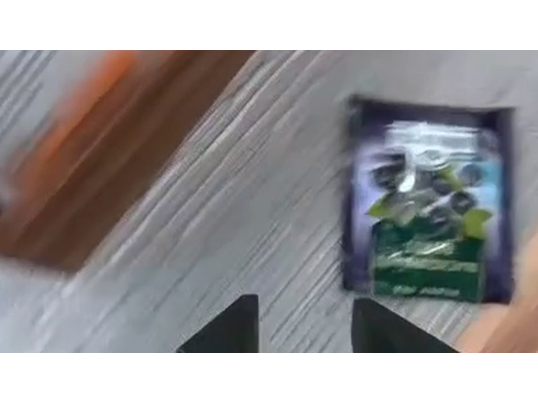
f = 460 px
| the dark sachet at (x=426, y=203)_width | 6.3 cm |
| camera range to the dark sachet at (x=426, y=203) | 16.9 cm |
